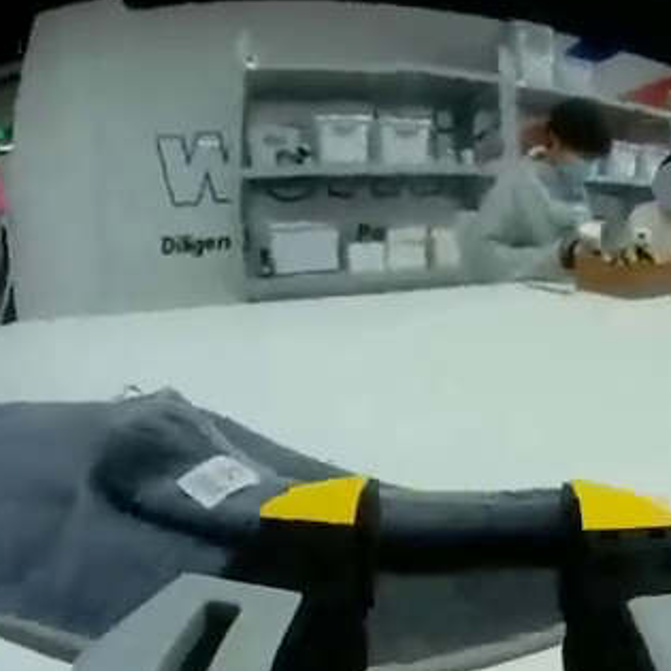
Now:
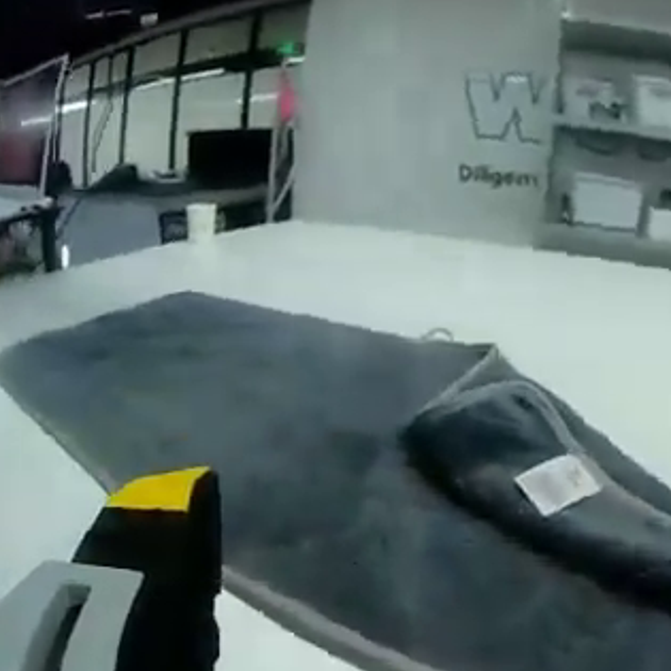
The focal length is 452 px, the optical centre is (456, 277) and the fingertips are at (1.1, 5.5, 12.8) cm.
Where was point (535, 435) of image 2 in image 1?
[189, 444]
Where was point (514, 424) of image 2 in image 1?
[166, 437]
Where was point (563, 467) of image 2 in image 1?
[218, 466]
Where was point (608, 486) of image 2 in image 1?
[268, 476]
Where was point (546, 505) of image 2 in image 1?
[207, 500]
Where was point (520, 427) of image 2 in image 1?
[173, 439]
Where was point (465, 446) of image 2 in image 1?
[131, 466]
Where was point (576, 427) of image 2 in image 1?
[235, 434]
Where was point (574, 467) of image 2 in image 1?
[230, 465]
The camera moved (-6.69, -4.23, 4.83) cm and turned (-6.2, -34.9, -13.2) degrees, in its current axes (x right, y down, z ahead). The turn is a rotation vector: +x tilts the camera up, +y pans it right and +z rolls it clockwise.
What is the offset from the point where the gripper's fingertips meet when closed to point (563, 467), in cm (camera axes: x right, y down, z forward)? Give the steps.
Same point in image 1: (218, 466)
Lens distortion: significant, but it mostly cancels in the depth
Corrected for the turn = (218, 466) rotated by (6.2, 34.9, 13.2) degrees = (488, 370)
Shift in y = 370 − 467 = -97 px
Pixels from centre = 370 − 277 = 93 px
Depth = (focal length × move down − pixels from centre × move ahead) ÷ shift = (452 × (-4.23) − 93 × 4.83) ÷ (-97) = (-1911.96 − 449.19) ÷ (-97) = -2361.15 ÷ (-97) = 24.3 cm
Right of the camera ≈ 6.3 cm
Down from the camera ≈ 11.1 cm
From the fingertips = (right, down, depth) − fingertips = (6.3, 11.1, 24.3) − (1.1, 5.5, 12.8) = (5.2, 5.6, 11.5) cm
Would closing now pinch that exact spot? no
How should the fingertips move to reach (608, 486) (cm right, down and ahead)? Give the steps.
Same point in image 1: (268, 476)
Lens distortion: too large to triangulate
Depth ≈ 23.5 cm
Right of the camera ≈ 8.9 cm
Down from the camera ≈ 12.3 cm
From the fingertips = (right, down, depth) − fingertips = (8.9, 12.3, 23.5) − (1.1, 5.5, 12.8) = (7.8, 6.8, 10.7) cm
Would closing now pinch that exact spot? no
